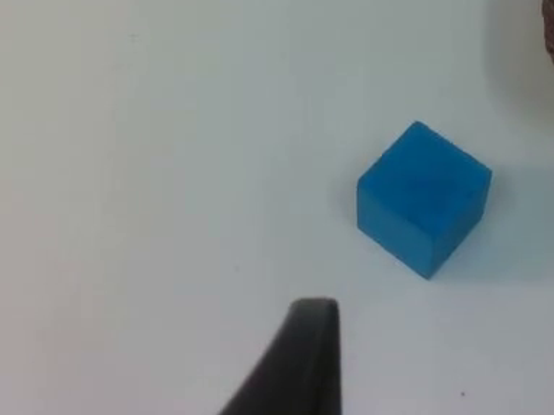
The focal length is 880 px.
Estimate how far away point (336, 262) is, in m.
0.46
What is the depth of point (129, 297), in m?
0.45
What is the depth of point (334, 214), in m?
0.48
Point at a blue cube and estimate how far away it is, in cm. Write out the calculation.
Position in the image: (425, 198)
Endpoints: (383, 246), (459, 148)
Apparent span = sqrt((459 - 383)**2 + (246 - 148)**2) = 124 px
Physical span ~ 6.6 cm
Depth = focal length * physical span / apparent span = 880 * 6.6 / 124 = 46.8 cm
